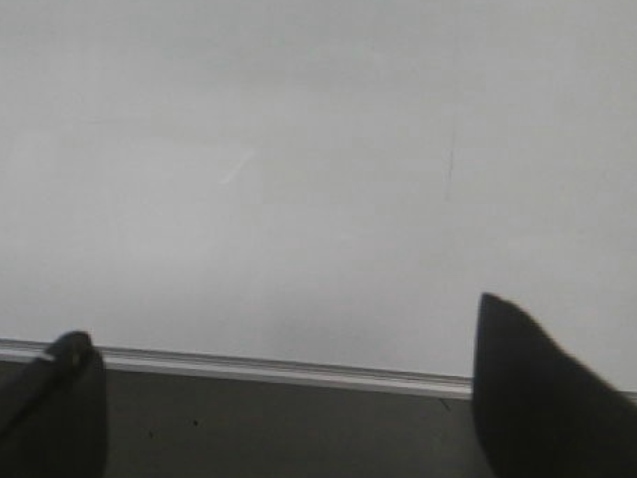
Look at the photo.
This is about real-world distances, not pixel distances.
The vector from point [98, 242] to point [178, 281] has a length of 2 in.
The estimated depth of point [176, 119] from the camera is 13 in.
Between point [10, 201] and point [152, 440], the more distant from the lens is point [152, 440].
